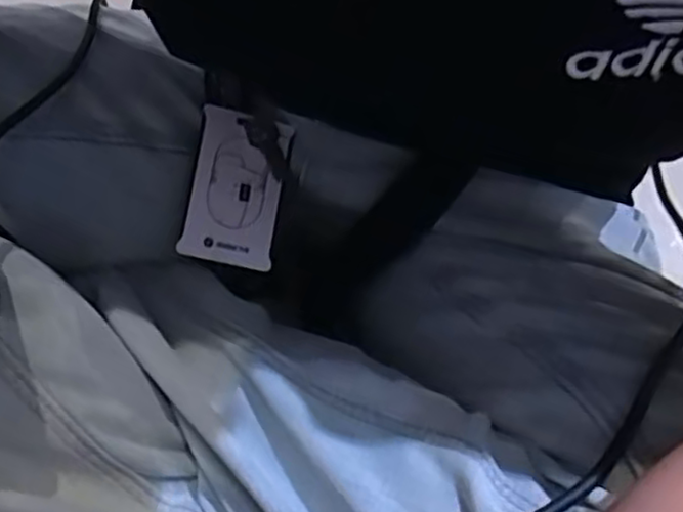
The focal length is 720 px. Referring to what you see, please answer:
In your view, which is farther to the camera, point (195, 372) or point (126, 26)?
point (126, 26)

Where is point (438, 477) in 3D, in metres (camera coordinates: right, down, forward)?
(0.035, 0.083, 0.275)

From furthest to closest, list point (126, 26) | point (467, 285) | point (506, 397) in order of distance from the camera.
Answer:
point (126, 26), point (467, 285), point (506, 397)

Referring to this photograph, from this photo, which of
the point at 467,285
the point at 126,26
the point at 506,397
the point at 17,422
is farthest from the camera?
the point at 126,26

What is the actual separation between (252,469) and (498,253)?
0.162 m

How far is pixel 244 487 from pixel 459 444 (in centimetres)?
10.0

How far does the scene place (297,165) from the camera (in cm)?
40.9

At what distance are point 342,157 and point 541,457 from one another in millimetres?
184

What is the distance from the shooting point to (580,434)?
291 millimetres

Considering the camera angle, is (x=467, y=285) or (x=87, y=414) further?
(x=467, y=285)

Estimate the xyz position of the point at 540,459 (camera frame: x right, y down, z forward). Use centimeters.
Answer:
(7.6, 8.0, 29.6)

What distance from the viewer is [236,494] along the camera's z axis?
0.316 meters

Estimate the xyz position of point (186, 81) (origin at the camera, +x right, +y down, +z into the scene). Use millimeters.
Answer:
(-91, -101, 414)

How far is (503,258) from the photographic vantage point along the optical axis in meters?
0.376

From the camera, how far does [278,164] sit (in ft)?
1.335

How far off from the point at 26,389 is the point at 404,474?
161 millimetres

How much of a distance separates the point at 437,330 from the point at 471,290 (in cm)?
2.6

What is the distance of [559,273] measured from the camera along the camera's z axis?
1.192 ft

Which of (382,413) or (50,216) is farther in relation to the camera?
(50,216)

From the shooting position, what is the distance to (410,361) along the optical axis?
1.242ft

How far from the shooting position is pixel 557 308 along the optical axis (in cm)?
34.0

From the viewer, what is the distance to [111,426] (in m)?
0.314

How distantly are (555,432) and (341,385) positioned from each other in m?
0.089
